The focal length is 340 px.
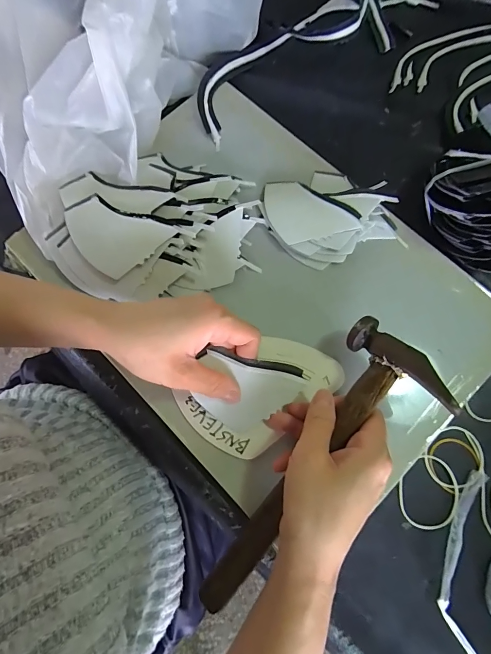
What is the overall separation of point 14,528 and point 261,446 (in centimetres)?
17.0

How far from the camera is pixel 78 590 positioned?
0.533 feet

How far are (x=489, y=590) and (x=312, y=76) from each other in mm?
513

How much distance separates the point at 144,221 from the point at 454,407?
0.268m

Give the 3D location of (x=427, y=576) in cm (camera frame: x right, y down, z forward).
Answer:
(14.7, 20.1, 26.7)

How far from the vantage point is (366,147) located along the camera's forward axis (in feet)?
1.219

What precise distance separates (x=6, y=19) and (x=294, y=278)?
308 mm

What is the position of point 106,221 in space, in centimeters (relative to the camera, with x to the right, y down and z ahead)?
(-11.8, -8.9, 29.1)

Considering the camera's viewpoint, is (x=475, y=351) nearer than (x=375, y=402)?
No

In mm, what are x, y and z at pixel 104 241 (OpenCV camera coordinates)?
(-120, -72, 291)

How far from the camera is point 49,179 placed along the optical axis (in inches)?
11.69

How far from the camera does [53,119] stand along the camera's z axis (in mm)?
278

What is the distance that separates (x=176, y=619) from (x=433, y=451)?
11.48 inches

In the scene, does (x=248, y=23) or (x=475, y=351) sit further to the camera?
(x=248, y=23)

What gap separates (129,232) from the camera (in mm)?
288

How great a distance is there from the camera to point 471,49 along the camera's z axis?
15.72 inches

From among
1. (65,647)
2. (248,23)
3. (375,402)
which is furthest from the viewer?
(248,23)

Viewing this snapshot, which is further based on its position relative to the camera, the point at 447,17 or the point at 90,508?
the point at 447,17

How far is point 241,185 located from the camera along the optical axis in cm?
33.5

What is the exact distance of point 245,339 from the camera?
0.846 ft

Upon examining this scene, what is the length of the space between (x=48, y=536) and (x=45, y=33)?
1.206 feet

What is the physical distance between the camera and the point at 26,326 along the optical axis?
0.239 meters

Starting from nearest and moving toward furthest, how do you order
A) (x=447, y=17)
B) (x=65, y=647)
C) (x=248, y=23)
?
(x=65, y=647), (x=248, y=23), (x=447, y=17)
